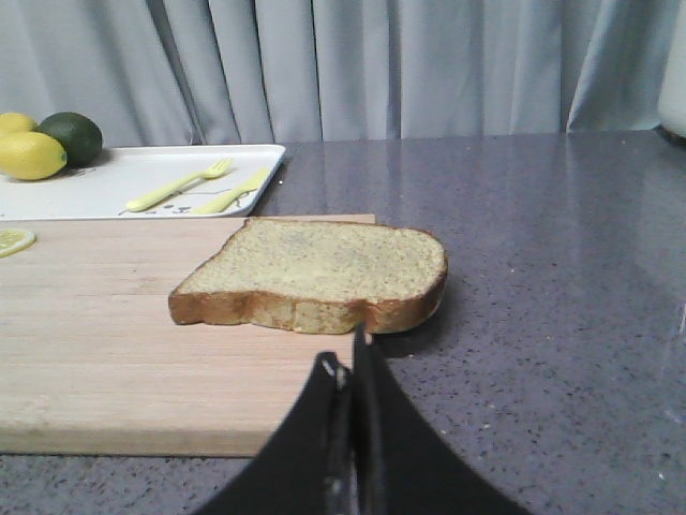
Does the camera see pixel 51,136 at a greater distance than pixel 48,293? yes
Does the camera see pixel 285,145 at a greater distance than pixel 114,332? yes
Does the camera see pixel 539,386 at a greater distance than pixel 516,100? no
